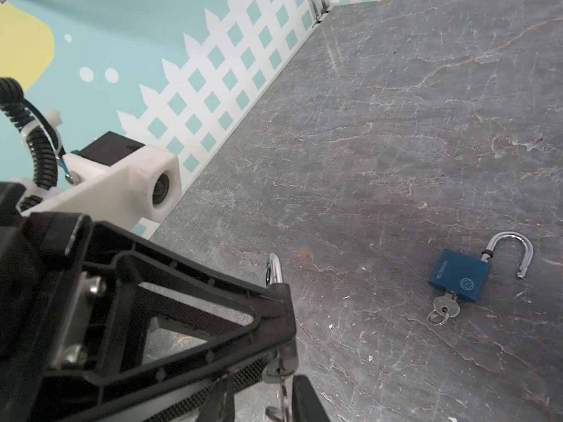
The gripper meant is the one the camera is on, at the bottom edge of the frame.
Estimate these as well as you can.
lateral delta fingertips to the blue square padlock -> About 17.9 centimetres right, I think.
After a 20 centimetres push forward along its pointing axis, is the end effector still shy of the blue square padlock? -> No.
